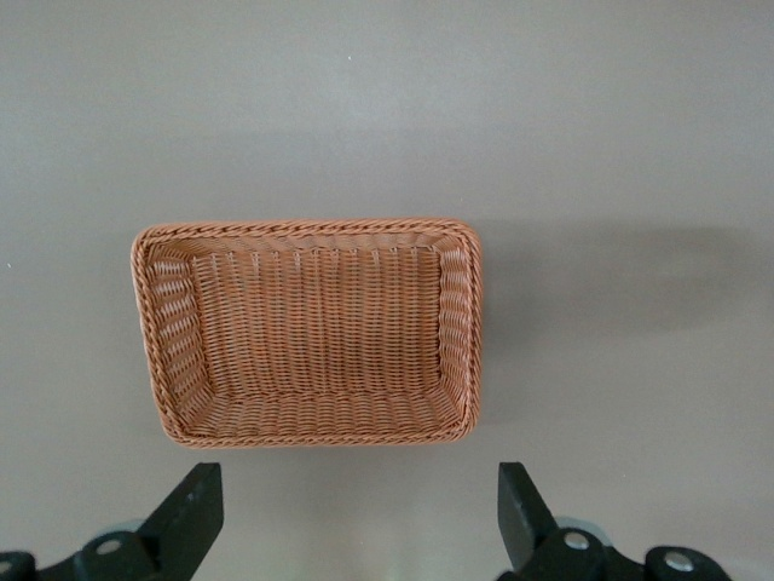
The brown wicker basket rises 6.3 cm from the work surface.
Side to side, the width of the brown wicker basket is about 23.9 cm.
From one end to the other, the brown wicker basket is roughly 33.9 cm.
